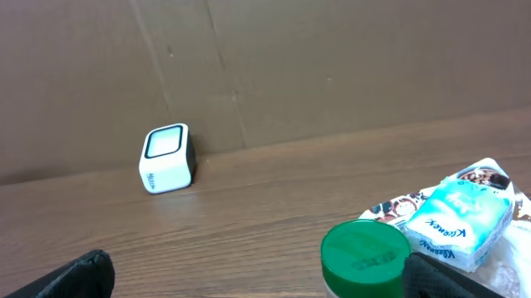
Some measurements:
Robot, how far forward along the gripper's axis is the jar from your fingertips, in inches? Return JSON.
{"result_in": 4.0}
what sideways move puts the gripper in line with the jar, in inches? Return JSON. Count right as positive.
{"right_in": 3.0}
